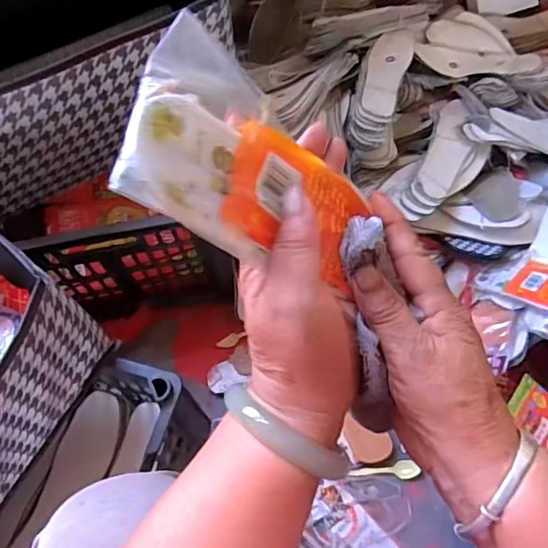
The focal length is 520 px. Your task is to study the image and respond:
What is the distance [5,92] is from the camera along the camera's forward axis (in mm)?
537

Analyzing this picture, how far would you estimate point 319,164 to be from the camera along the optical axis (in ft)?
0.92

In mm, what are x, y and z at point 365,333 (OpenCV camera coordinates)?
(47, 31, 269)

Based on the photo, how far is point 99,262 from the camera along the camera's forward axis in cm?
75.7

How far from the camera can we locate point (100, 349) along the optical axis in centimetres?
55.0

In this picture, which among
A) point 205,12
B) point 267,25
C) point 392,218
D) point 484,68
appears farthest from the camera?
point 267,25

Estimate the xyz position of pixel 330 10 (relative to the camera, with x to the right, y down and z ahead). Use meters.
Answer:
(0.110, -0.515, 1.012)

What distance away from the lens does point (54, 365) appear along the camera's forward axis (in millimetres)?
473

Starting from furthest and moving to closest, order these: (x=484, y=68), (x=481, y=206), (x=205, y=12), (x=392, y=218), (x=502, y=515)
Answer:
(x=484, y=68)
(x=481, y=206)
(x=205, y=12)
(x=392, y=218)
(x=502, y=515)

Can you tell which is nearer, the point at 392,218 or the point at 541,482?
the point at 541,482

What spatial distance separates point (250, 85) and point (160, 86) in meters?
0.05

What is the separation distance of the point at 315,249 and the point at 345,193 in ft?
0.21

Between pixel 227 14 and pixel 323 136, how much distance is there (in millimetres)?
395

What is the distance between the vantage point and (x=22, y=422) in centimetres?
46.3

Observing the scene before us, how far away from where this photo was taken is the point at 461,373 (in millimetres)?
255

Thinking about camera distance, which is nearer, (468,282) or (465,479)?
(465,479)

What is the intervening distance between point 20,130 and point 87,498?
421 millimetres

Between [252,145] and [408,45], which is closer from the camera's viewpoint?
[252,145]

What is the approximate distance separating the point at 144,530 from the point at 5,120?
1.569 ft

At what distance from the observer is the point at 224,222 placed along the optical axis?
0.23m

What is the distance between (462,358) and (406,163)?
641mm

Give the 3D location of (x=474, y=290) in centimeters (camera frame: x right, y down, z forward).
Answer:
(30.0, 2.5, 77.9)

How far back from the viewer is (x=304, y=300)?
234mm
